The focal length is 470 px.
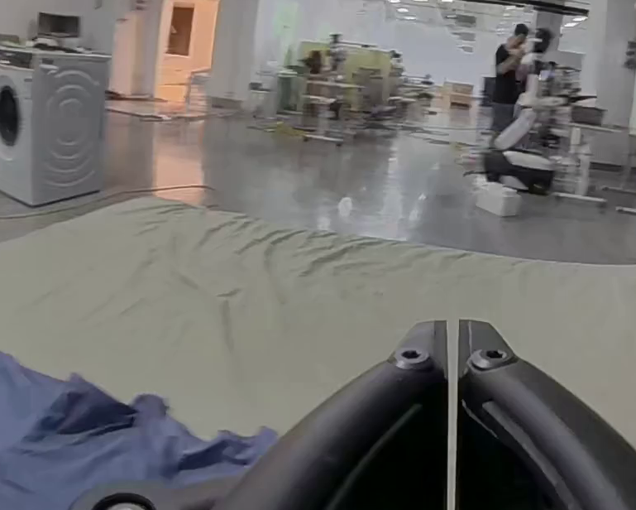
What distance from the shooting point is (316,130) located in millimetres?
5916

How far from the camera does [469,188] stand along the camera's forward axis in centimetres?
409.5

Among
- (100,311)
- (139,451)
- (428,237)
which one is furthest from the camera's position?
(428,237)

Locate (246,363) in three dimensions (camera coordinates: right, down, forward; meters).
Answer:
(-0.112, 0.168, 0.728)

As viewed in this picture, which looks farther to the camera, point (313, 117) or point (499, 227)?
point (313, 117)

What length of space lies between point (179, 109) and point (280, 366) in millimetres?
6624

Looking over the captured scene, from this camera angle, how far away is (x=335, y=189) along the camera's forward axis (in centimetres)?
379.6

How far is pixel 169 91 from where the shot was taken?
743.3cm

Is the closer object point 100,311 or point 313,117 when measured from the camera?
point 100,311

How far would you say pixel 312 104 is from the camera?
6.56 meters

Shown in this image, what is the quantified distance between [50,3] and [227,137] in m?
4.00

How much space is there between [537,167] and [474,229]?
1388mm

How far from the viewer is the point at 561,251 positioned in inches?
102.02

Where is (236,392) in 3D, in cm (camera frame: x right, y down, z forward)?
(-11.9, 19.6, 66.3)

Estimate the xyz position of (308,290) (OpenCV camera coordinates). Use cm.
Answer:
(-2.0, 7.2, 97.8)

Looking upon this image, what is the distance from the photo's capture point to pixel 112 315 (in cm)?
80.7

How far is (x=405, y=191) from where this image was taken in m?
3.85

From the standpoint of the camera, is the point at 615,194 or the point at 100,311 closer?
the point at 100,311

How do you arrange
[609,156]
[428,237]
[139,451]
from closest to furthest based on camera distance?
[139,451] → [428,237] → [609,156]

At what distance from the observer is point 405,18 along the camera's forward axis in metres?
6.92

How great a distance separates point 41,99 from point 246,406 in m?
2.35

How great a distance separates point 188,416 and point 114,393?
11.2 centimetres

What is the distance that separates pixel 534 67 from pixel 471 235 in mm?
1968
